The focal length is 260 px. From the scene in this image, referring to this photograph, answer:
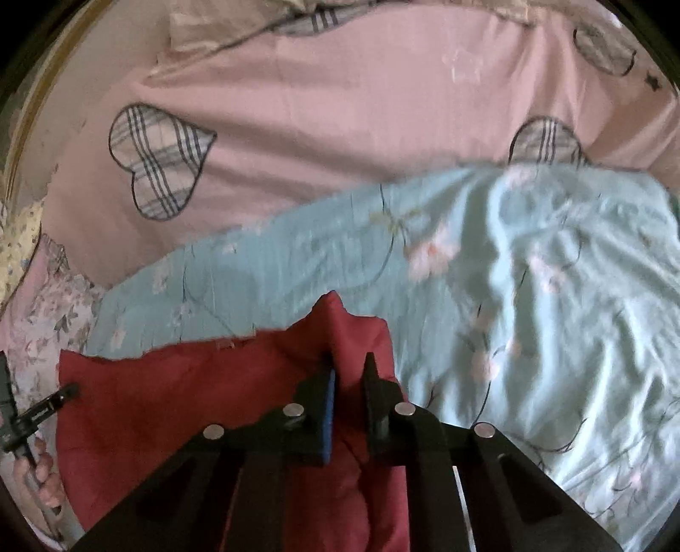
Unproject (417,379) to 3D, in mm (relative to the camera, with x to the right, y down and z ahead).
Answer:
(64, 78, 216)

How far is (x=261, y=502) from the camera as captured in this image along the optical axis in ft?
0.141

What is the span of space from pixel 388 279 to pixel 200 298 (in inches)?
11.07

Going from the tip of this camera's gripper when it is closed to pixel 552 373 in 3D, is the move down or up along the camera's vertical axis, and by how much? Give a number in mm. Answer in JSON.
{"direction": "down", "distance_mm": 35}

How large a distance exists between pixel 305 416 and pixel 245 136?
0.332m

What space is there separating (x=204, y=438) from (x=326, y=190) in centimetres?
34.1

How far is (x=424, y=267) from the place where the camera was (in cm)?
27.6

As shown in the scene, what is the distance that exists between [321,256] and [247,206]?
0.149 metres

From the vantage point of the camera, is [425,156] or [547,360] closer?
[547,360]

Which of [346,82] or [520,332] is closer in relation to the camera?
[520,332]

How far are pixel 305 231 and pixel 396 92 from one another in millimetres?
222

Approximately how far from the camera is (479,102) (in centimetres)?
24.8

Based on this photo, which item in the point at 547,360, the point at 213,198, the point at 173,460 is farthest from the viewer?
the point at 213,198

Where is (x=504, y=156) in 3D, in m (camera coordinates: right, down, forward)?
(0.231, -0.197, 0.292)

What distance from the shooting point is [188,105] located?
23.2 centimetres

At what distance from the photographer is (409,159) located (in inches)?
12.05

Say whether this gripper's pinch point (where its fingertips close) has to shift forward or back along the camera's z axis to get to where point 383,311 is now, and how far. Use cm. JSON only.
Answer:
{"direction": "forward", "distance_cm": 14.1}

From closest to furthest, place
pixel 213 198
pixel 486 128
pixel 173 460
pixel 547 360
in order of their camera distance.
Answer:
pixel 173 460 → pixel 547 360 → pixel 486 128 → pixel 213 198

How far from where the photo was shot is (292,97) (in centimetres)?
24.8

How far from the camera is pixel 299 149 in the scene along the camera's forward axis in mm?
295

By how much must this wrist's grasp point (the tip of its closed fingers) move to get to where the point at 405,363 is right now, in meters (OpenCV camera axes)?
(0.054, 0.029, 0.100)

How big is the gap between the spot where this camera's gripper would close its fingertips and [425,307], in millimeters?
148

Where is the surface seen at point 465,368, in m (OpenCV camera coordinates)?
(0.104, 0.067, 0.203)

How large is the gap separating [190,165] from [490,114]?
0.425 meters

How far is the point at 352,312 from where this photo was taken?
11.17 inches

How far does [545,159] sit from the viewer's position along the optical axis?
0.276 m
